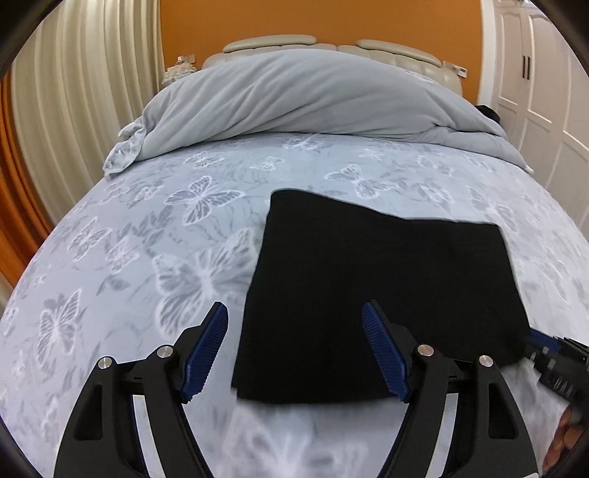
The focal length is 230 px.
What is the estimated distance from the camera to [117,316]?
0.196 metres

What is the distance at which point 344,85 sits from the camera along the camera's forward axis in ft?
1.543

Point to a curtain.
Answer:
[74, 92]

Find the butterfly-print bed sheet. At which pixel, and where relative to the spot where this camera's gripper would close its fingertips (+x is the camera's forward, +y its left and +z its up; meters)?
(147, 257), offset (0.134, 0.201, 0.021)

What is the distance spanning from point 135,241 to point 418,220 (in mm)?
385

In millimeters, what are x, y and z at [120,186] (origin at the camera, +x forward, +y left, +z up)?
(444, 452, 159)

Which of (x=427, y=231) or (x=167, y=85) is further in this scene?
(x=167, y=85)

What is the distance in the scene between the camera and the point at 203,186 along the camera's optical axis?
0.396m

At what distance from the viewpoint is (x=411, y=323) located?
14.5cm

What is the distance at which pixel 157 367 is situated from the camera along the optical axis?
6.0cm

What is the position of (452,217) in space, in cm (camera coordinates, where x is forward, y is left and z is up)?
(31.3, -26.1, 5.0)

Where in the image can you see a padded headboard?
(349, 49)

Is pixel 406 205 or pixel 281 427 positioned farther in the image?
pixel 406 205

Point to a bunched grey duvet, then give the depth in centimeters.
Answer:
(313, 99), 49.8 centimeters

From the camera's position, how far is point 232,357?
178mm

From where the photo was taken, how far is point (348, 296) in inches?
6.45

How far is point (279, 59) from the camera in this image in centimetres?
45.7

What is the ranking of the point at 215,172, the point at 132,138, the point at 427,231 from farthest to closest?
the point at 132,138
the point at 215,172
the point at 427,231

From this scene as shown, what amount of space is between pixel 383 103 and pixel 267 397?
67.1 cm

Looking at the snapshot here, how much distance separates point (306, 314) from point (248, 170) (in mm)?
361

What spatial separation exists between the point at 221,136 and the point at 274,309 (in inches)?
22.74
